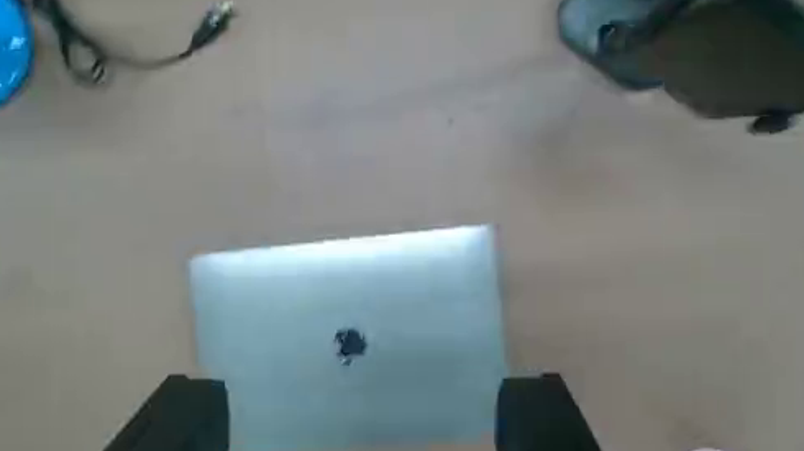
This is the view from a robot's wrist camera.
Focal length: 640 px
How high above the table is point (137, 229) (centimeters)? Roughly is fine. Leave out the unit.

0

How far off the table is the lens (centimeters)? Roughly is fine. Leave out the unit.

63

